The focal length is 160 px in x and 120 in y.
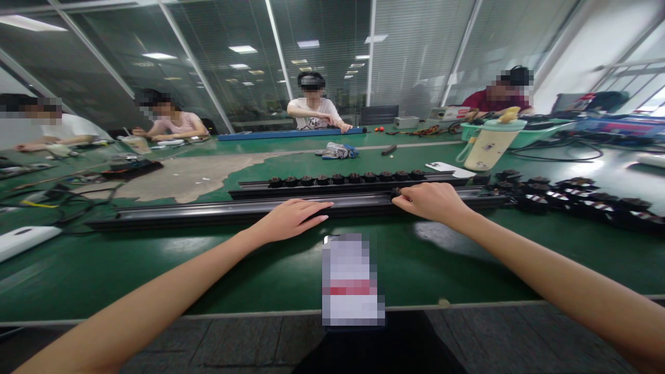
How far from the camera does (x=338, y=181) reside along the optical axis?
17.39 inches

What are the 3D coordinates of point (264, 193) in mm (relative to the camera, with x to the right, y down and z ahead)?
(-188, 4, 433)

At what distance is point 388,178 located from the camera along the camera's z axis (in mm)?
433

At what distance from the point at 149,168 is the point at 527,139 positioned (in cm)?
162.0

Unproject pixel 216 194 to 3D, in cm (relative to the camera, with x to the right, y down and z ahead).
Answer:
(-36.5, 0.7, 50.0)

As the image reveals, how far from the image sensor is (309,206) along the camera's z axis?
0.302 metres

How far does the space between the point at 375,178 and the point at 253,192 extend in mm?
329

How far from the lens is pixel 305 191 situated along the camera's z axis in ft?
1.404

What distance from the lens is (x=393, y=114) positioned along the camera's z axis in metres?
2.008

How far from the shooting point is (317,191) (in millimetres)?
431

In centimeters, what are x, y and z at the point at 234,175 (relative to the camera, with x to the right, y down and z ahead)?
(-38.4, -8.7, 62.1)

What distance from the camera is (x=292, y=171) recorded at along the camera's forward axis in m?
0.627

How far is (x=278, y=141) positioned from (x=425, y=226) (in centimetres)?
135.9

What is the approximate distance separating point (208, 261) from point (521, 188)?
678 millimetres

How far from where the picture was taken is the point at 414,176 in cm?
43.9

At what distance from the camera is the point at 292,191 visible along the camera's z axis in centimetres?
43.2

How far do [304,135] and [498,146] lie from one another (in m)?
1.127
